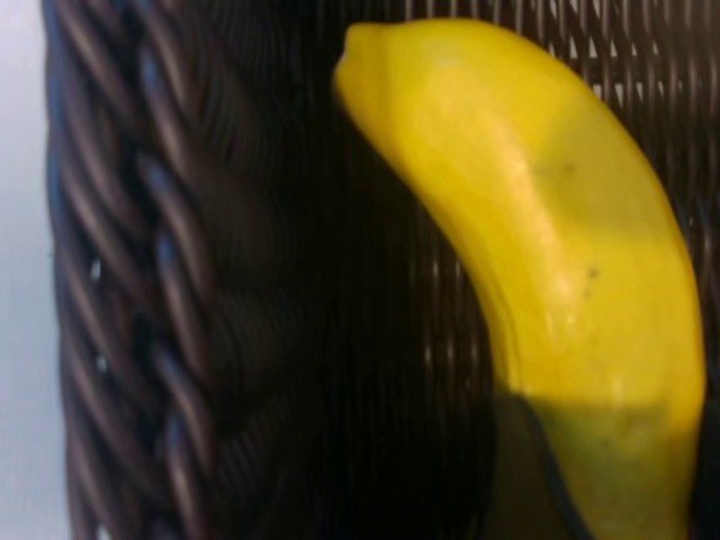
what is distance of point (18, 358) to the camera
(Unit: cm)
I'd estimate 12.7 cm.
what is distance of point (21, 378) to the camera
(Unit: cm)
I'd estimate 12.7 cm.
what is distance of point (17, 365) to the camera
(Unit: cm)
I'd estimate 12.7 cm.
